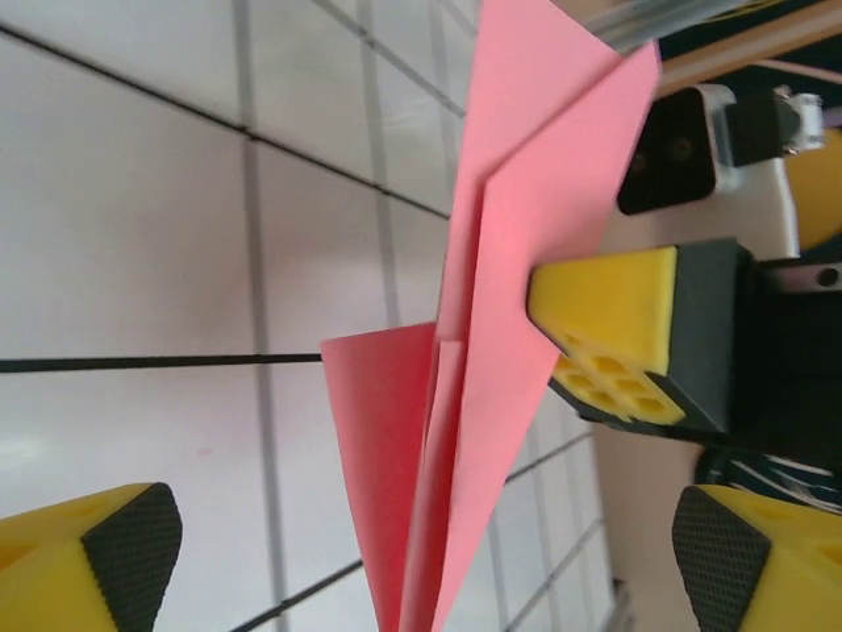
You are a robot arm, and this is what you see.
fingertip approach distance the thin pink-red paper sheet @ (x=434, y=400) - 0.04 m
